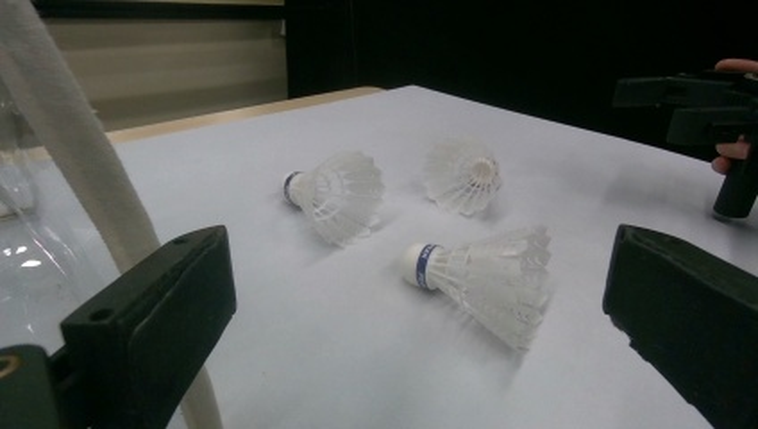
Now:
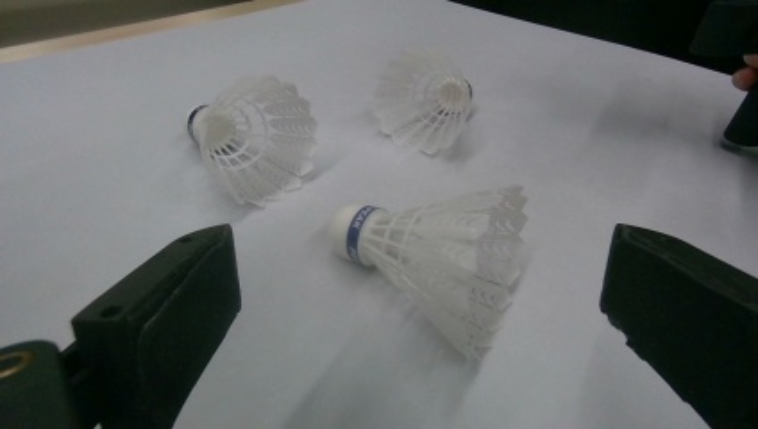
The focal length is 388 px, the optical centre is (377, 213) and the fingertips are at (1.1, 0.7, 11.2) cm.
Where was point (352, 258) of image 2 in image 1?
[419, 282]
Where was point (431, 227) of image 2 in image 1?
[481, 257]
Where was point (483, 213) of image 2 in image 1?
[518, 249]
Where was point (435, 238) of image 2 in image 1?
[484, 265]
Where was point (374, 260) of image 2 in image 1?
[438, 283]
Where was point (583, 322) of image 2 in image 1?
[601, 338]
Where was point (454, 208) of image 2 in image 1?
[497, 244]
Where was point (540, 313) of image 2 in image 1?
[566, 329]
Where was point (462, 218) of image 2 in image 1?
[502, 252]
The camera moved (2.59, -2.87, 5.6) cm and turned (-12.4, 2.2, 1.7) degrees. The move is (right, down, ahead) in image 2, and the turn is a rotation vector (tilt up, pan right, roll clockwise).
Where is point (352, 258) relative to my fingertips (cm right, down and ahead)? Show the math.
Match in image 1: (419, 282)
Lens distortion: small
Without the rotation = (419, 282) rotated by (12.4, -2.2, -1.7) degrees = (404, 196)
Parallax in y = 196 - 258 = -62 px
Pixels from centre = 196 - 213 = -17 px
Depth = (focal length * move down - pixels from centre * move ahead) / parallax = (388 * (-2.87) - (-17) * 5.6) / (-62) = (-1113.56 - (-95.2)) / (-62) = -1018.36 / (-62) = 16.4 cm
Right of the camera = (x - centre x) * depth / focal length = (352 - 377) * 16.4 / 388 = -1.1 cm
Down from the camera = (y - centre y) * depth / focal length = (258 - 213) * 16.4 / 388 = 1.9 cm
From the fingertips = (right, down, depth) - fingertips = (-1.1, 1.9, 16.4) - (1.1, 0.7, 11.2) = (-2.2, 1.2, 5.2) cm
Between the fingers? no
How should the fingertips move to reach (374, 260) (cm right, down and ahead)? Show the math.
Match in image 1: (438, 283)
Lens distortion: small
Without the rotation = (438, 283) rotated by (12.4, -2.2, -1.7) degrees = (423, 197)
Parallax in y = 197 - 260 = -63 px
Pixels from centre = 197 - 213 = -16 px
Depth = (focal length * move down - pixels from centre * move ahead) / parallax = (388 * (-2.87) - (-16) * 5.6) / (-63) = (-1113.56 - (-89.6)) / (-63) = -1023.96 / (-63) = 16.3 cm
Right of the camera = (x - centre x) * depth / focal length = (374 - 377) * 16.3 / 388 = -0.1 cm
Down from the camera = (y - centre y) * depth / focal length = (260 - 213) * 16.3 / 388 = 2.0 cm
From the fingertips = (right, down, depth) - fingertips = (-0.1, 2.0, 16.3) - (1.1, 0.7, 11.2) = (-1.2, 1.3, 5.1) cm
Between the fingers? no
